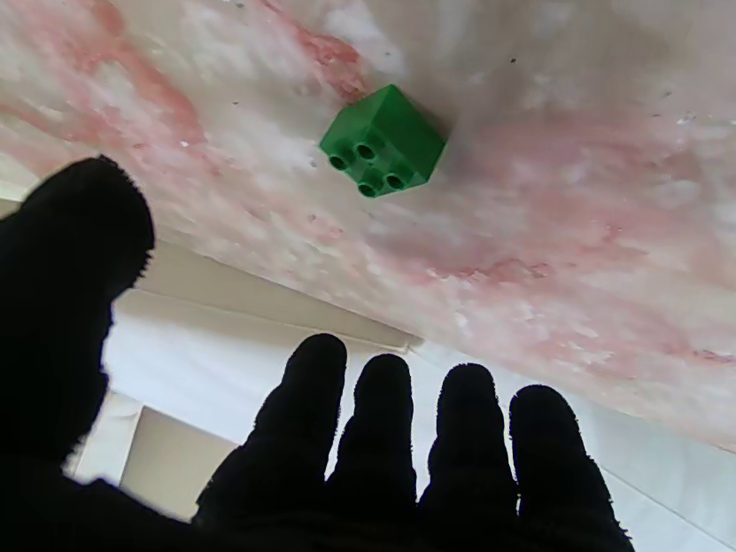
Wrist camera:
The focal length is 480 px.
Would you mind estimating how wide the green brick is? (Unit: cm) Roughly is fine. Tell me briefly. Roughly 4 centimetres.
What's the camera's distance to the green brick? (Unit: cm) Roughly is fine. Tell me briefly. 18 centimetres, roughly.
